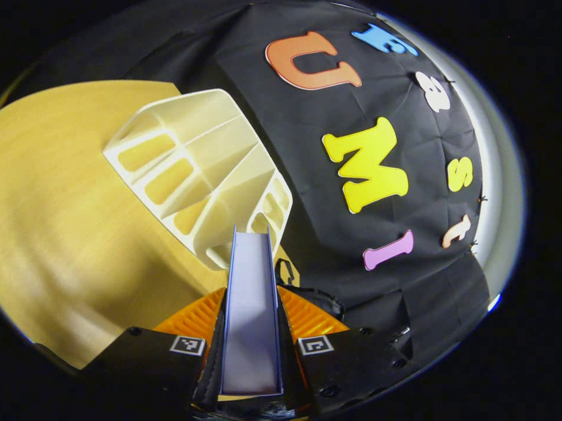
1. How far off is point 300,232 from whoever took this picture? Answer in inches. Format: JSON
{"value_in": 30.6}
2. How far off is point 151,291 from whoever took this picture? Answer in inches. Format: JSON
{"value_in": 8.7}
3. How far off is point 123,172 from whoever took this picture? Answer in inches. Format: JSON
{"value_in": 9.2}
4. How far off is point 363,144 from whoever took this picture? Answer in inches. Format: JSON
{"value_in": 22.6}
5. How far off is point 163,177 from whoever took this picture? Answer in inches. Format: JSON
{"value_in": 13.1}
